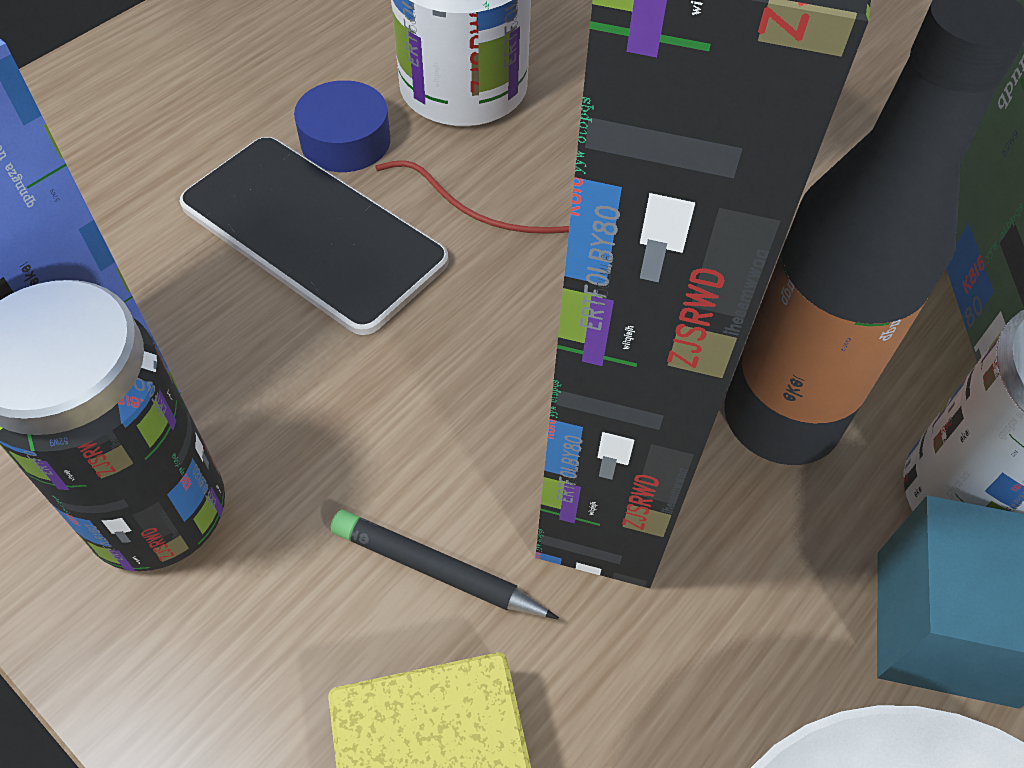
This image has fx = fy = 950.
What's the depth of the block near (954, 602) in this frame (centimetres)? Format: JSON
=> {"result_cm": 36.5}
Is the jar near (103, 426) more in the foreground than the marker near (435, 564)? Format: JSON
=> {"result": true}
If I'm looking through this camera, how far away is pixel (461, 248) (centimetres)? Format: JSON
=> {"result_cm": 53.7}
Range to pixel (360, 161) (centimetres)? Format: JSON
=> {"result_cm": 56.4}
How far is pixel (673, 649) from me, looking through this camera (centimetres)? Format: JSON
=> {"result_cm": 41.3}
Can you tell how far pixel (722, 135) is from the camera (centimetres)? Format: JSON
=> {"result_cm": 21.2}
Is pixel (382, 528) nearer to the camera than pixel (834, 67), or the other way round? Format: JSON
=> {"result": "pixel (834, 67)"}
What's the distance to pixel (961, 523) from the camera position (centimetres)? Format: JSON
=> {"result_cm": 38.4}
